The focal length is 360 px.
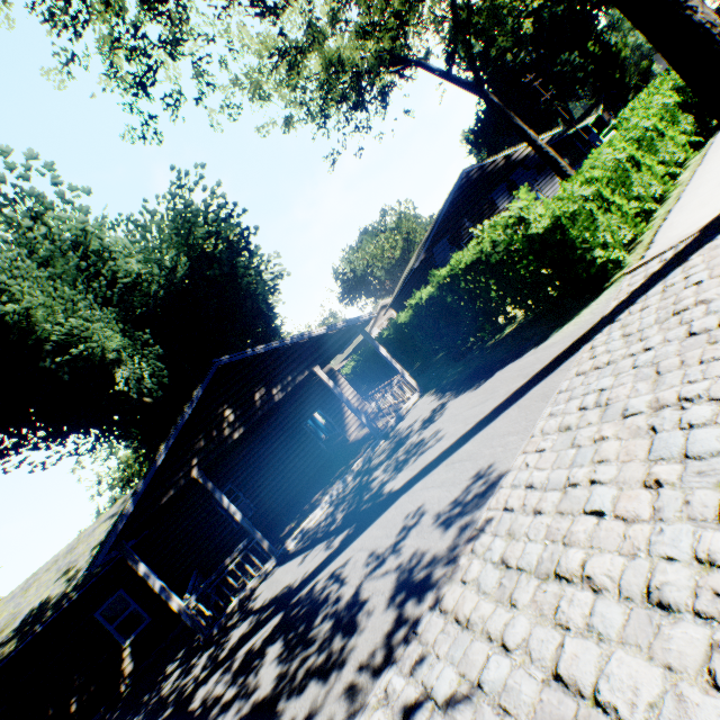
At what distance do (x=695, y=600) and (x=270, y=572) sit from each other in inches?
417

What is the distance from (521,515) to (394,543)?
2.68 metres

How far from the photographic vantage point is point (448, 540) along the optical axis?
5117 millimetres

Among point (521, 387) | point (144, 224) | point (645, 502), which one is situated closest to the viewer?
point (645, 502)

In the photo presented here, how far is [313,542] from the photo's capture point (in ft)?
31.9

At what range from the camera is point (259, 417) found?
1200 centimetres

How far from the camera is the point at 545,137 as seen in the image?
22.4 meters

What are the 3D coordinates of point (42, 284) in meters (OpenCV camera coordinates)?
(-15.39, -3.68, 17.44)

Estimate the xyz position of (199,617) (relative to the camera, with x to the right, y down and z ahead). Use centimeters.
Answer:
(-457, 734, 1027)

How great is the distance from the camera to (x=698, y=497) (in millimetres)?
2887

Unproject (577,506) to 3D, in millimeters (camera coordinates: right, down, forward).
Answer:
(2263, 1526, 3742)

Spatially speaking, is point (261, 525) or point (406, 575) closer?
point (406, 575)

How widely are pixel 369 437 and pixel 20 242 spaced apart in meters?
21.2

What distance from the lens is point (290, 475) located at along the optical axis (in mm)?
16281

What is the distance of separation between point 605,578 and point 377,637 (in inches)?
119

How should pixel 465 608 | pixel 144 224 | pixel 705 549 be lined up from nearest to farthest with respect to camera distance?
pixel 705 549 < pixel 465 608 < pixel 144 224

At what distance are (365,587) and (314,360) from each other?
826cm

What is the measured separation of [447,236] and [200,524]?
20318 mm

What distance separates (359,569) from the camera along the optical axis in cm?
646

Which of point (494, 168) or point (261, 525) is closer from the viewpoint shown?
point (261, 525)

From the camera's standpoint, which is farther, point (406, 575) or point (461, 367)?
point (461, 367)

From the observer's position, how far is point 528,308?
964 centimetres

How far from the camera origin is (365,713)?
12.4ft
